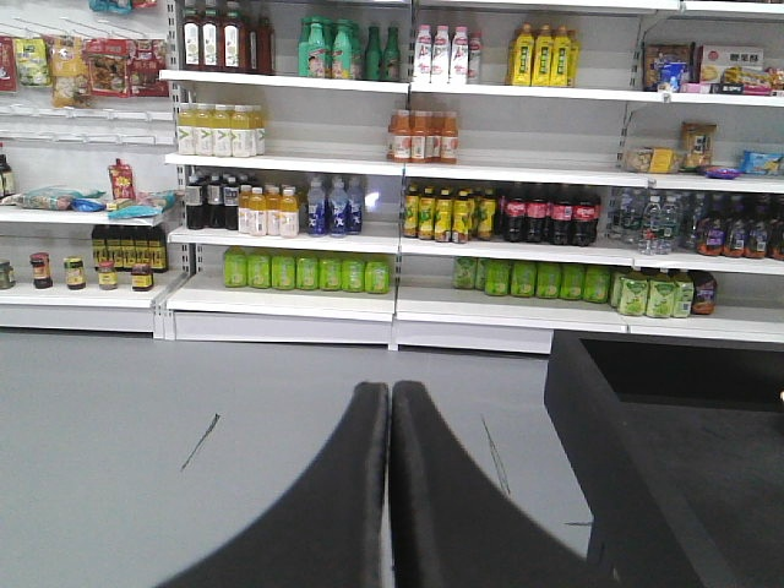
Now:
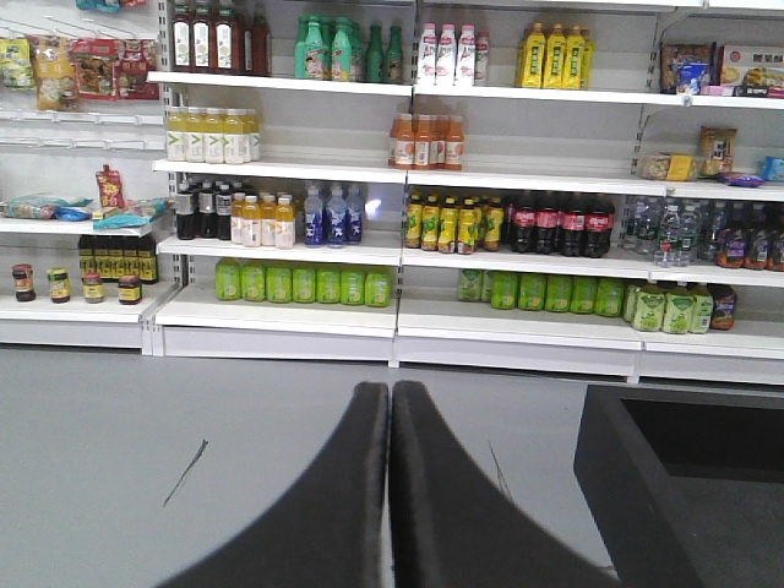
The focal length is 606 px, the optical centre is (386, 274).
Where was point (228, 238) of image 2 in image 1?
[235, 228]
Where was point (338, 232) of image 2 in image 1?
[340, 222]
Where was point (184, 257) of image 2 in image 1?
[192, 247]
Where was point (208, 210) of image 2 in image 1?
[216, 201]
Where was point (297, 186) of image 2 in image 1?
[300, 179]
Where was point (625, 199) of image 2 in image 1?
[611, 190]
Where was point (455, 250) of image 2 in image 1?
[450, 239]
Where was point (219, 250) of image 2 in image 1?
[227, 239]
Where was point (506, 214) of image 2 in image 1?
[498, 205]
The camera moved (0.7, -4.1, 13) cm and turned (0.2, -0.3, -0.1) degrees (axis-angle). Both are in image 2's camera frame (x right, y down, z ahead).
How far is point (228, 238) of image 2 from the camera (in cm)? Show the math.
Match in image 1: (235, 228)
Lens distortion: small
Corrected for the turn = (235, 228) rotated by (-0.2, 0.3, 0.1) degrees = (238, 230)
Shift in x = 238 - 228 = 10 px
Pixels from centre = 238 - 386 = -148 px
Depth = (focal length × move right - pixels from centre × move ahead) / shift = (606 × 0.7 - (-148) × 13) / 10 = (424.2 - (-1924)) / 10 = 2348.2 / 10 = 234.8 cm
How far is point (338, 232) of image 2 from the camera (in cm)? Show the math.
Match in image 1: (340, 222)
Lens distortion: small
Corrected for the turn = (340, 222) rotated by (-0.2, 0.3, 0.1) degrees = (343, 224)
Shift in y = 224 - 232 = -8 px, too small to triangulate
Depth ≈ 225.7 cm
